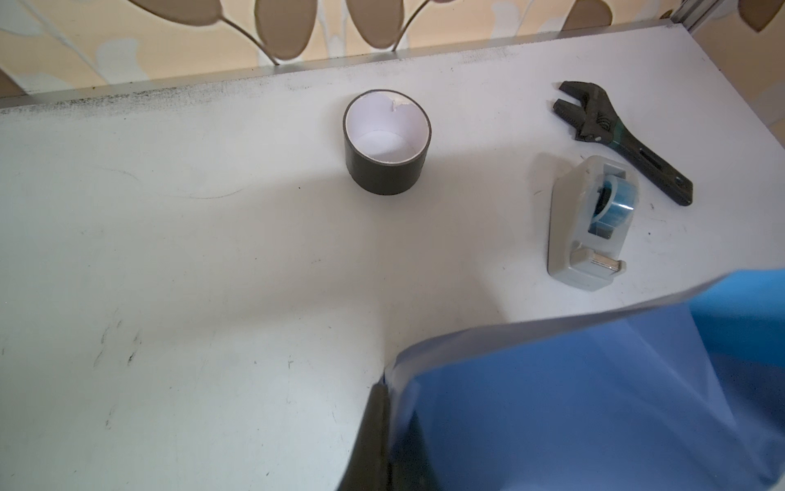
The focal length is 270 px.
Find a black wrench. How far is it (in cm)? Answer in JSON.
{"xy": [624, 140], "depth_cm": 33.2}
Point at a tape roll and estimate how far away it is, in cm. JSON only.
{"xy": [386, 142], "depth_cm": 30.9}
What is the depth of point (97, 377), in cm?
21.8
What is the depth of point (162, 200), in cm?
27.0
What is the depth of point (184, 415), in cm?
21.4
